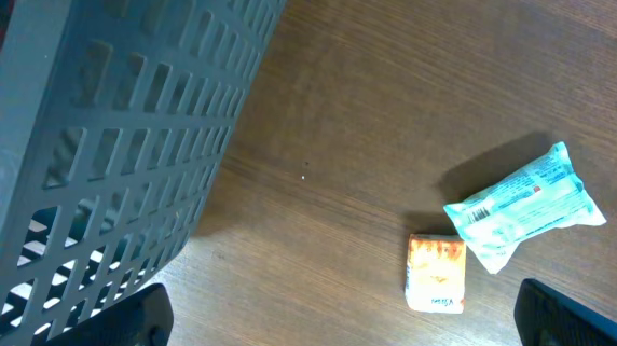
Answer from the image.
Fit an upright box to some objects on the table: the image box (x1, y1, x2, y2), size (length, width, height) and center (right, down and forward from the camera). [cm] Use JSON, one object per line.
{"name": "light blue tissue packet", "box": [444, 142, 606, 274], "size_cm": [12.1, 7.8, 4.4], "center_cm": [20.1, 3.6, 31.5]}

